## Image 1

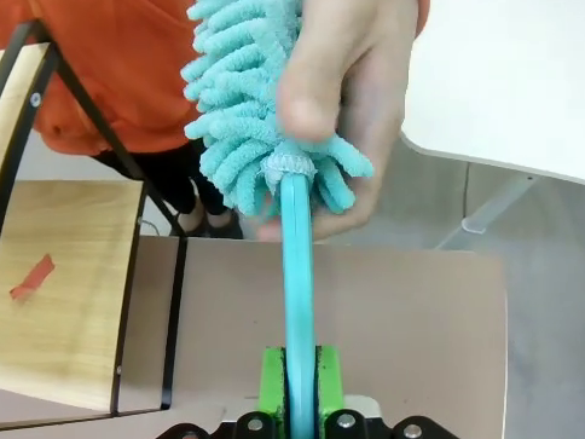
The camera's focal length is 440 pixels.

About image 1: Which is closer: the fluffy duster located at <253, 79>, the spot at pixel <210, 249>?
the fluffy duster located at <253, 79>
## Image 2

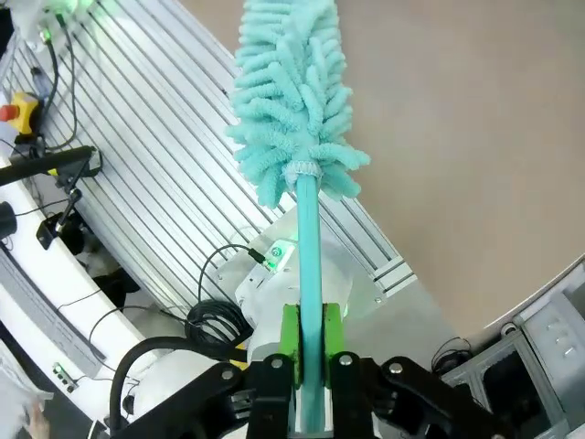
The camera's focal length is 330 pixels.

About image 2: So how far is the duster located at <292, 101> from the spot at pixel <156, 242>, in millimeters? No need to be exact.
571 mm
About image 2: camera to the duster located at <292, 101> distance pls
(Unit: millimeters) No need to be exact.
150 mm
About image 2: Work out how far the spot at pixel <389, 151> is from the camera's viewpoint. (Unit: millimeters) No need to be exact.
352 mm
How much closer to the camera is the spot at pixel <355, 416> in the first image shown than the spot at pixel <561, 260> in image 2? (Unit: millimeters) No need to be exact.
225 mm
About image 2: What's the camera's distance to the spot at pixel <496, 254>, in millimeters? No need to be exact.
353 mm
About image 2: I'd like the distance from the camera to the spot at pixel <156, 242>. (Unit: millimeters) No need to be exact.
649 mm
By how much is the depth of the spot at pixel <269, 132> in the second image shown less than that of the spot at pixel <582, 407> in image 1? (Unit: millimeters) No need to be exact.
1037 mm
